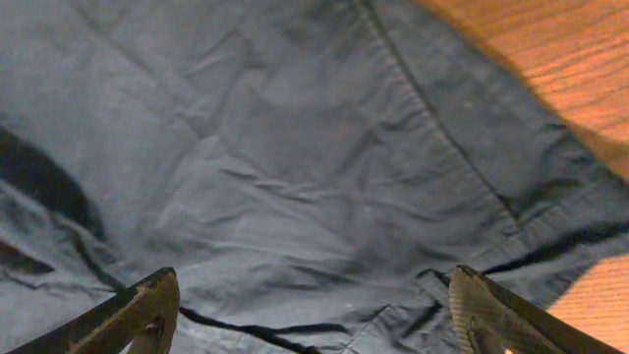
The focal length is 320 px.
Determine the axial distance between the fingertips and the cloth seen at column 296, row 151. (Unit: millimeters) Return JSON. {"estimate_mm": 130}
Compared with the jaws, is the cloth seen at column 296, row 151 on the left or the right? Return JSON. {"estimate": "left"}
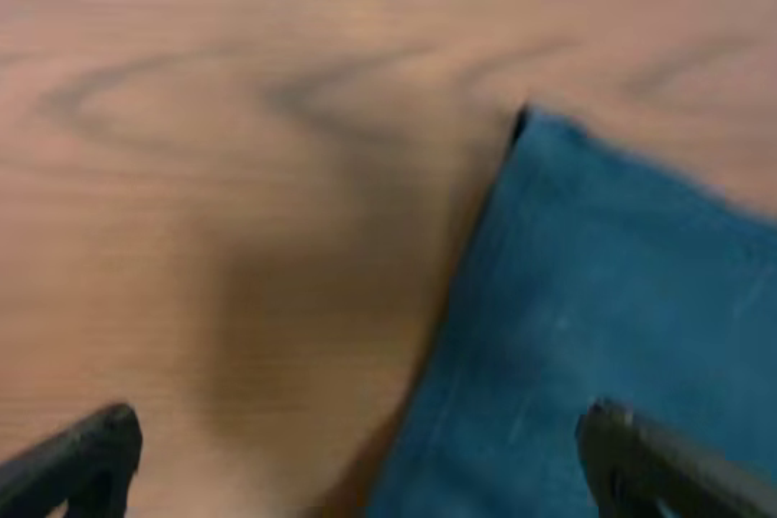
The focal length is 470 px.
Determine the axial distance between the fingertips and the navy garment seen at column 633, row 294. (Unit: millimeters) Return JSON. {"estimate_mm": 115}
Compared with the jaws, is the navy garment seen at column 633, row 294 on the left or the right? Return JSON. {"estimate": "right"}
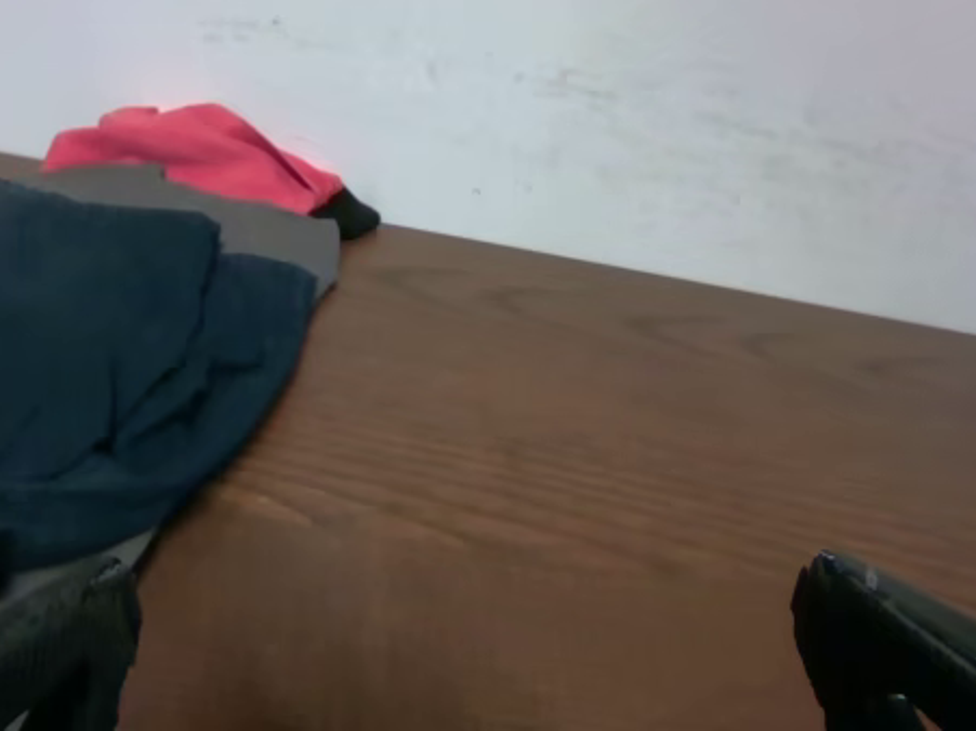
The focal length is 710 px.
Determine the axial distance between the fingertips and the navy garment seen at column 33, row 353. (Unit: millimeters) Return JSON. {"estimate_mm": 205}
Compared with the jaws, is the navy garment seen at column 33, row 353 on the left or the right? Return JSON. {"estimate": "left"}
